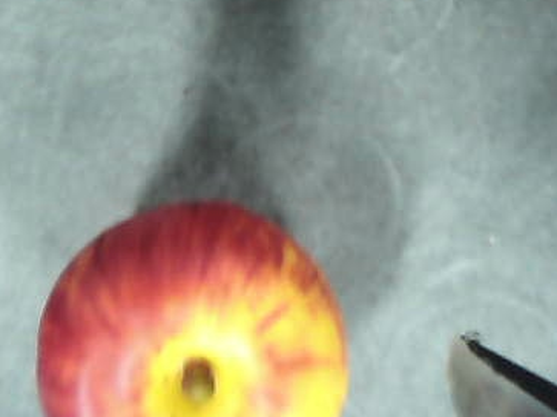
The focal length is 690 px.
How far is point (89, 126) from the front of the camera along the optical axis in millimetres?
197

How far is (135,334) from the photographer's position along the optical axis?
0.470 ft

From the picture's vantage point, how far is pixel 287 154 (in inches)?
7.73

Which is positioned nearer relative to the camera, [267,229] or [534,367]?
[267,229]

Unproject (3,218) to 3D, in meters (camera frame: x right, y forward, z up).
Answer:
(-0.084, 0.205, -0.003)

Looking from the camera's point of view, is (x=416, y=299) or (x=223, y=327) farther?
(x=416, y=299)

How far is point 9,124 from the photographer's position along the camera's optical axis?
0.20 meters

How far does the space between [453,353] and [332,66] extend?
0.285 feet

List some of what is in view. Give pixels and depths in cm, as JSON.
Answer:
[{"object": "apple", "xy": [194, 357], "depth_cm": 14.9}]

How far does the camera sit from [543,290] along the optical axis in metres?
0.20

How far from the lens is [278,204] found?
20.0 cm

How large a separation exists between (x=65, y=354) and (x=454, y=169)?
115 mm

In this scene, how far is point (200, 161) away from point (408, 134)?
0.192 ft

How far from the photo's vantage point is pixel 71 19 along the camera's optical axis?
189 millimetres

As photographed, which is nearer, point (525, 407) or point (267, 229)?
point (525, 407)

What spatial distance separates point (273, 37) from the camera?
7.42 inches

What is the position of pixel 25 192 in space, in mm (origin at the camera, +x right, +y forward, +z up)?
(-76, 203, 5)

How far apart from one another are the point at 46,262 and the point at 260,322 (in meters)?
0.09
